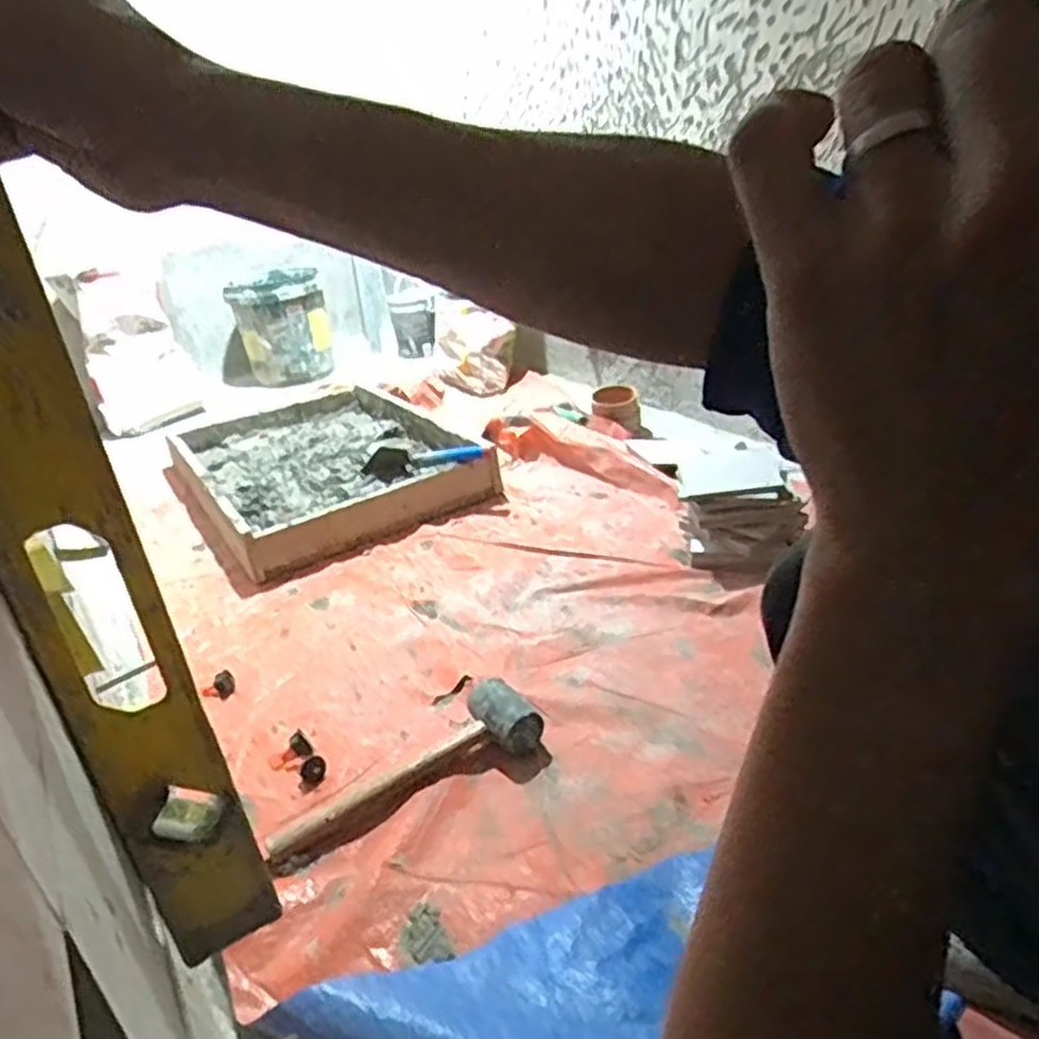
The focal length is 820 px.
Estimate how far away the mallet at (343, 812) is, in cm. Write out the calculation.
Edge pixels: (265, 842), (541, 714)
Physical size ≈ 36.0 cm
Apparent size = √((541 - 265)² + (842 - 714)²) = 304 px
Depth = focal length · physical size / apparent size = 820 · 36.0 / 304 = 97.1 cm
